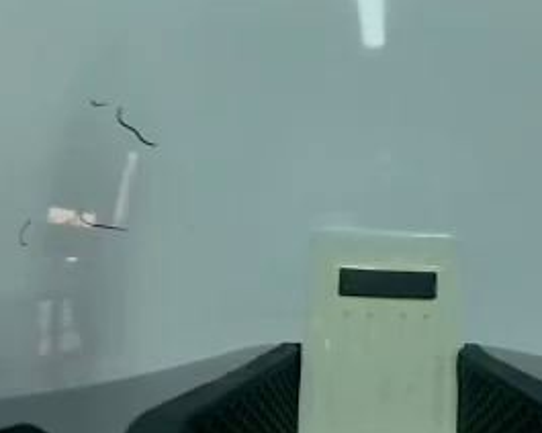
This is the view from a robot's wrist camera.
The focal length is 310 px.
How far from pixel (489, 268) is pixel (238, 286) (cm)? 13.1 cm.
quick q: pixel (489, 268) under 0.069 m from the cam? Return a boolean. False
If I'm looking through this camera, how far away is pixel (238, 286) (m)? 0.168 m.
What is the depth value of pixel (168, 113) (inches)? 7.6 in.
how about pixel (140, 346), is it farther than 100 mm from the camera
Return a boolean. True
